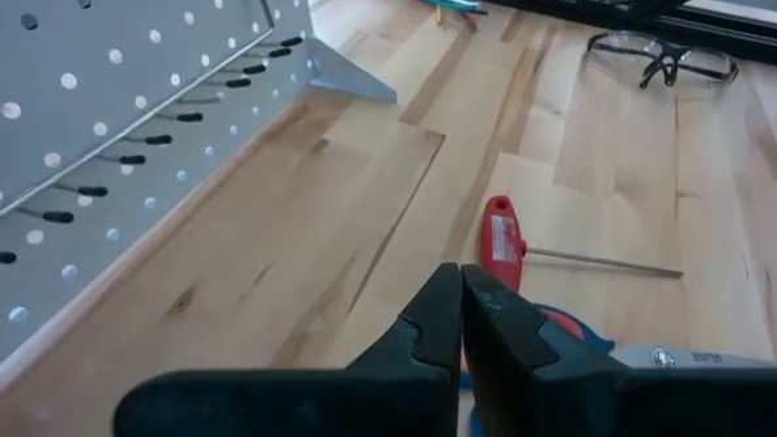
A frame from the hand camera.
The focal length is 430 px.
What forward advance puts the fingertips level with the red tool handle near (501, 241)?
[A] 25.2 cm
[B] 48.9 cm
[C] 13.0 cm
[C] 13.0 cm
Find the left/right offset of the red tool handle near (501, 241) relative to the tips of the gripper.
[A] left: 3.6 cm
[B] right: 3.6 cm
[B] right: 3.6 cm
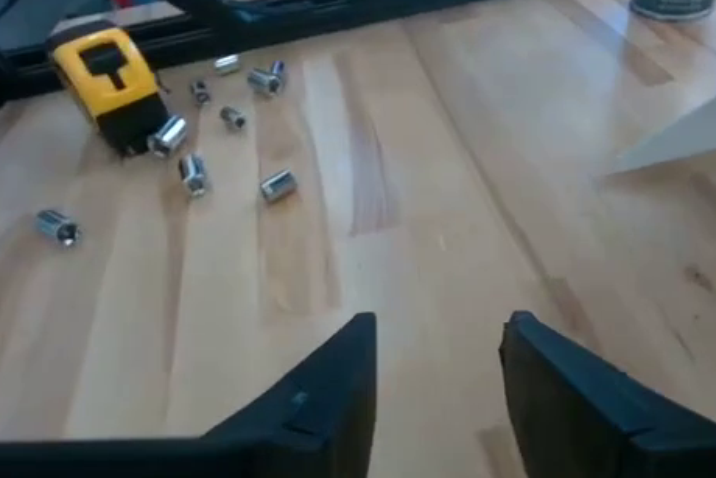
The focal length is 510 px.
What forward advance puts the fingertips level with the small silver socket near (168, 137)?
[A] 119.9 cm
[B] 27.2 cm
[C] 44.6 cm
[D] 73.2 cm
[B] 27.2 cm
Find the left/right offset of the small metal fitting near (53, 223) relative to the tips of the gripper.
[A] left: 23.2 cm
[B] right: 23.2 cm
[A] left: 23.2 cm
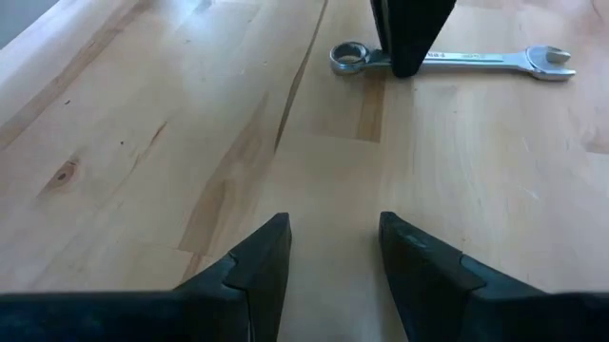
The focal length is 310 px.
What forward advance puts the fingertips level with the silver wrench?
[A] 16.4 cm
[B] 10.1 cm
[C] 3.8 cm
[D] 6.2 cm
[D] 6.2 cm
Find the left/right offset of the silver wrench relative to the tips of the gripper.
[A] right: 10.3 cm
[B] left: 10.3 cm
[A] right: 10.3 cm
